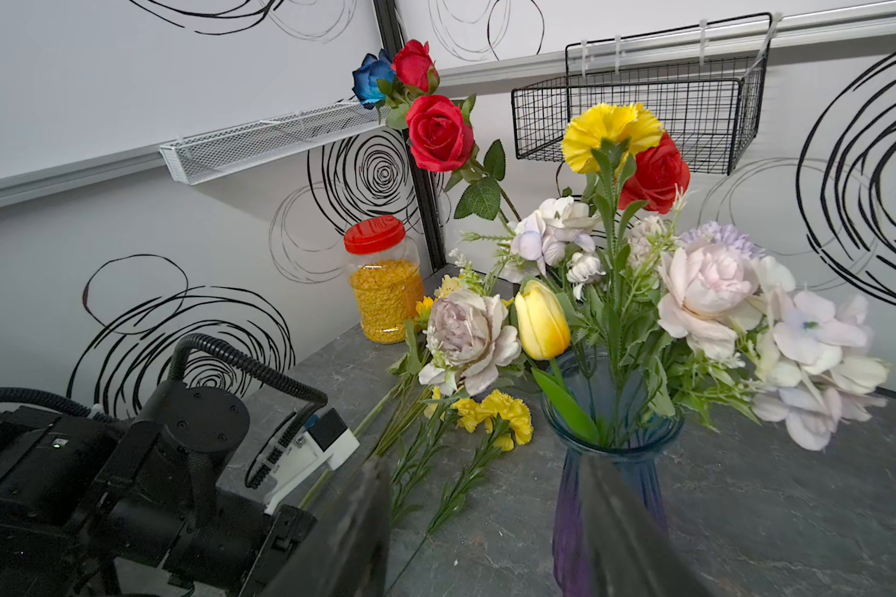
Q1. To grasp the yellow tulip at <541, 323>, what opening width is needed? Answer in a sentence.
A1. It measures about 2.9 centimeters.

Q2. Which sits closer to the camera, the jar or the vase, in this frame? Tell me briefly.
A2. Looks like the vase.

